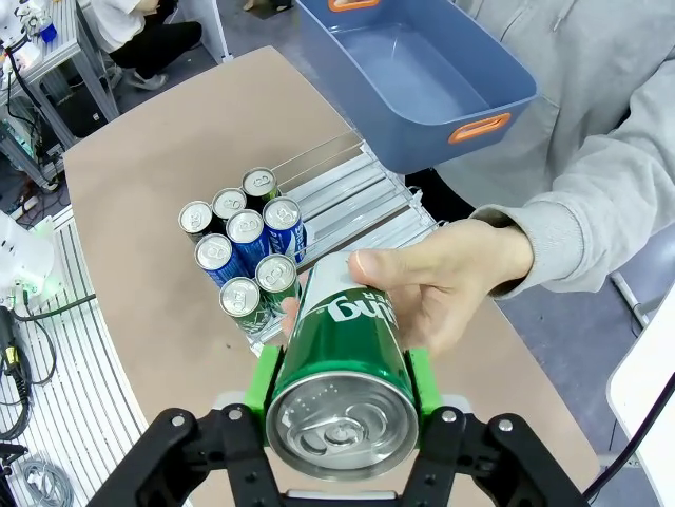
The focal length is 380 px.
<question>What's the 3D distance the point at (24, 132) to the green can near (342, 371) in centimeters?</question>
<answer>around 250 centimetres</answer>
<question>dist the point at (276, 333) to the point at (121, 360) in centimeters?</question>
<answer>around 28 centimetres</answer>
<question>distance from camera to the green can near (342, 371) in centimeters?</question>
<answer>around 10 centimetres</answer>
<question>closer to camera: the point at (253, 265) or the point at (24, 132)?</question>
<answer>the point at (253, 265)</answer>
<question>What depth would a depth sensor at the camera report for the point at (216, 281) in centimeters?</question>
<answer>around 52 centimetres</answer>
<question>Quick one: depth of the point at (276, 333) in centimeters?</question>
<answer>around 57 centimetres</answer>
